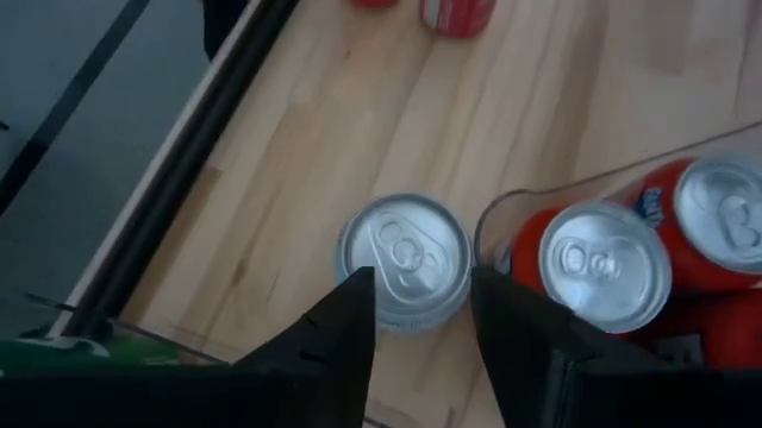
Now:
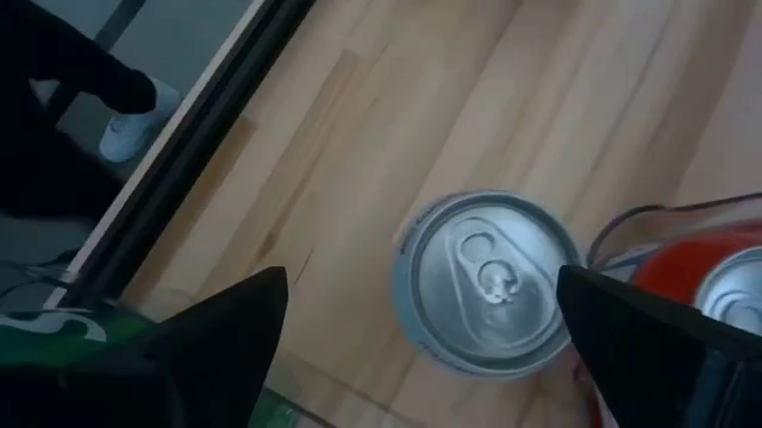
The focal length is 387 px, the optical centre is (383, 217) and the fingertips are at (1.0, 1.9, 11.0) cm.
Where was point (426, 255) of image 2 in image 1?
[355, 243]
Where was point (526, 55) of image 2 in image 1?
[440, 88]
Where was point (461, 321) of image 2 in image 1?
[385, 286]
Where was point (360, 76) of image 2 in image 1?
[304, 123]
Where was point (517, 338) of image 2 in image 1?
[427, 293]
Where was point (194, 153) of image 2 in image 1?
[169, 199]
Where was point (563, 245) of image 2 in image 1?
[451, 223]
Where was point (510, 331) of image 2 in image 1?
[421, 288]
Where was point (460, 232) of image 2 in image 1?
[377, 223]
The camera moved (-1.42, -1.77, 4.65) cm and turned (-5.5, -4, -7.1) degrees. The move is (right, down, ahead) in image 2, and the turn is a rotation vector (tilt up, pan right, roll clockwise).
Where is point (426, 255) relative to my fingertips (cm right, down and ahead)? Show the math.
In image 1: (355, 243)
Lens distortion: small
Without the rotation = (355, 243) rotated by (5.5, 4, 7.1) degrees = (381, 204)
Shift in y = 204 − 255 = -51 px
Pixels from centre = 204 − 217 = -13 px
Depth = (focal length × move down − pixels from centre × move ahead) ÷ shift = (387 × (-1.77) − (-13) × 4.65) ÷ (-51) = (-684.99 − (-60.45)) ÷ (-51) = -624.54 ÷ (-51) = 12.2 cm
Right of the camera = (x − centre x) × depth ÷ focal length = (426 − 383) × 12.2 ÷ 387 = 1.4 cm
Down from the camera = (y − centre y) × depth ÷ focal length = (255 − 217) × 12.2 ÷ 387 = 1.2 cm
From the fingertips = (right, down, depth) − fingertips = (1.4, 1.2, 12.2) − (1.0, 1.9, 11.0) = (0.4, -0.7, 1.2) cm
Would the fingertips close on that exact spot? maybe
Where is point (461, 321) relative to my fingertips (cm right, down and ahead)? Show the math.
In image 1: (385, 286)
Lens distortion: small
Without the rotation = (385, 286) rotated by (5.5, 4, 7.1) degrees = (406, 250)
Shift in y = 250 − 321 = -71 px
Pixels from centre = 250 − 217 = 33 px
Depth = (focal length × move down − pixels from centre × move ahead) ÷ shift = (387 × (-1.77) − 33 × 4.65) ÷ (-71) = (-684.99 − 153.45) ÷ (-71) = -838.44 ÷ (-71) = 11.8 cm
Right of the camera = (x − centre x) × depth ÷ focal length = (461 − 383) × 11.8 ÷ 387 = 2.4 cm
Down from the camera = (y − centre y) × depth ÷ focal length = (321 − 217) × 11.8 ÷ 387 = 3.2 cm
From the fingertips = (right, down, depth) − fingertips = (2.4, 3.2, 11.8) − (1.0, 1.9, 11.0) = (1.4, 1.3, 0.8) cm
Would the fingertips close on that exact spot? maybe
